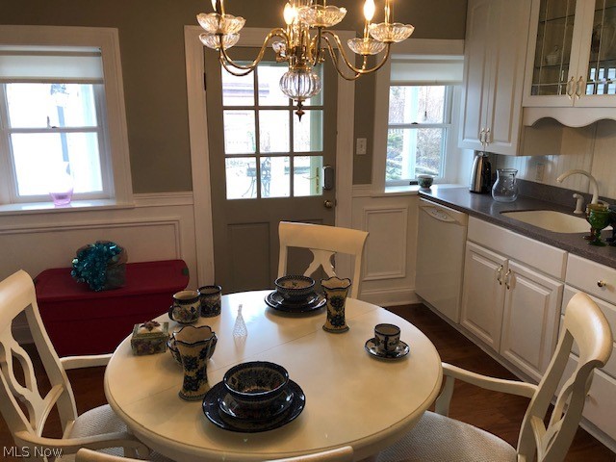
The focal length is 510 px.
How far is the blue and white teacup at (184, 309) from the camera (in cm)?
176.6
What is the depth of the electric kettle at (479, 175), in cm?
349.4
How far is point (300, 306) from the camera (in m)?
1.933
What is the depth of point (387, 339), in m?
1.581
